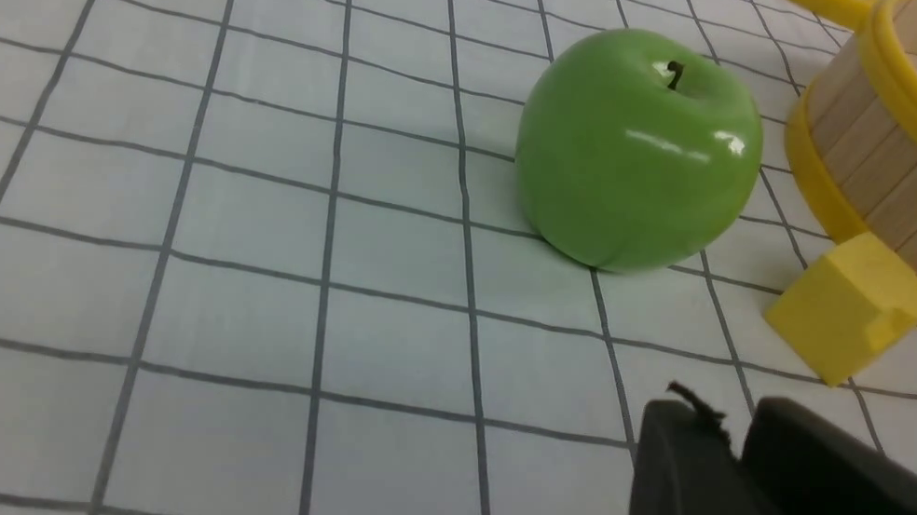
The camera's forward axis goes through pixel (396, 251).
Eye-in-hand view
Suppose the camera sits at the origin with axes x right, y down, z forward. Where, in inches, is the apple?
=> (2.8, -1.3, 10.0)
